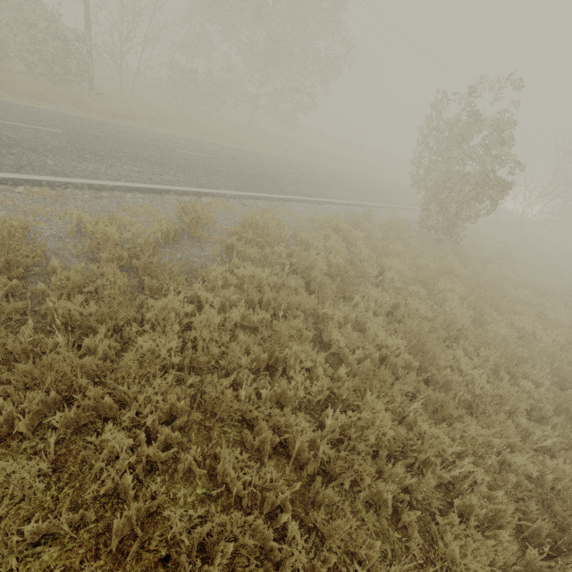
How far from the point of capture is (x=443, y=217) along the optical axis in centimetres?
1145

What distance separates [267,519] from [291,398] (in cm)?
124

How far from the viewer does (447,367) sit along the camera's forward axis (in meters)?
5.29

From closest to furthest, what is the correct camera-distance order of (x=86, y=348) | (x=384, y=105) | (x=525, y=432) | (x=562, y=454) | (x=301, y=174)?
1. (x=86, y=348)
2. (x=562, y=454)
3. (x=525, y=432)
4. (x=301, y=174)
5. (x=384, y=105)

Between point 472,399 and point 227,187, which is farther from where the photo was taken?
point 227,187

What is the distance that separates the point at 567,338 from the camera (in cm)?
756

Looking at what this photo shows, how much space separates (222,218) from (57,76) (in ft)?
43.4

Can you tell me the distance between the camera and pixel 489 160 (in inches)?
404

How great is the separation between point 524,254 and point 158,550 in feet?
64.2

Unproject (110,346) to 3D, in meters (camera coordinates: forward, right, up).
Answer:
(3.55, -2.18, -0.75)

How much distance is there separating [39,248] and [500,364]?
26.4 ft

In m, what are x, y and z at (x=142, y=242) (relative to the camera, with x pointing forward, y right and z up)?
(4.81, -2.41, 0.73)

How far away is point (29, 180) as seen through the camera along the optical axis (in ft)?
19.4

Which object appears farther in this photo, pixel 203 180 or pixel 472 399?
pixel 203 180

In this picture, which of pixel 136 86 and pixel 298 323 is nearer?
pixel 298 323

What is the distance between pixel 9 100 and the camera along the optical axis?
32.9ft

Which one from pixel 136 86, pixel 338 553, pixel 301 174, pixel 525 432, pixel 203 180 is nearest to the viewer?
pixel 338 553

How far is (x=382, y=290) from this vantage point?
24.2ft

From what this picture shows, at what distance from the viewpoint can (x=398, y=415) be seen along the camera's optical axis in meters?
4.06

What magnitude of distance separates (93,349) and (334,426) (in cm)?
306

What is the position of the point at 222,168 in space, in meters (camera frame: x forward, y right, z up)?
(10.93, -2.41, 4.49)

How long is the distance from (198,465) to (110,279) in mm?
2682

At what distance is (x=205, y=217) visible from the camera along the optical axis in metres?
6.10
